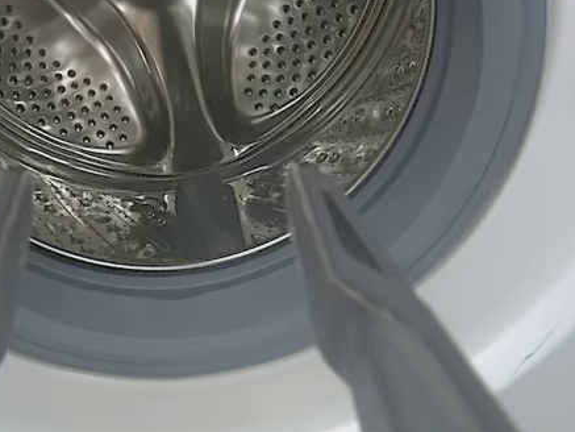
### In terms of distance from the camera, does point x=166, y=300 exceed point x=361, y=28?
nope

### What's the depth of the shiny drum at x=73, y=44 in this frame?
63.7 centimeters

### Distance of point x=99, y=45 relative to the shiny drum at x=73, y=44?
2.9 centimeters

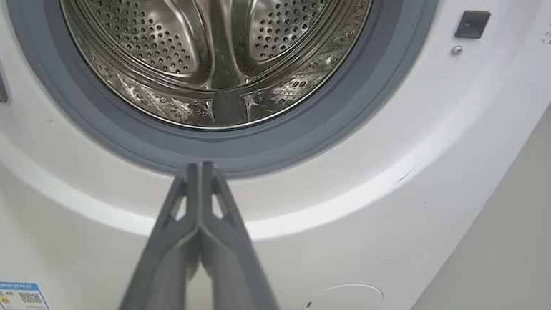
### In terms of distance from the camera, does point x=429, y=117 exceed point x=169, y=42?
nope

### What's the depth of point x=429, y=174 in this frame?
39.1 centimeters

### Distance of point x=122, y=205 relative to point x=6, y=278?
20.2 centimeters

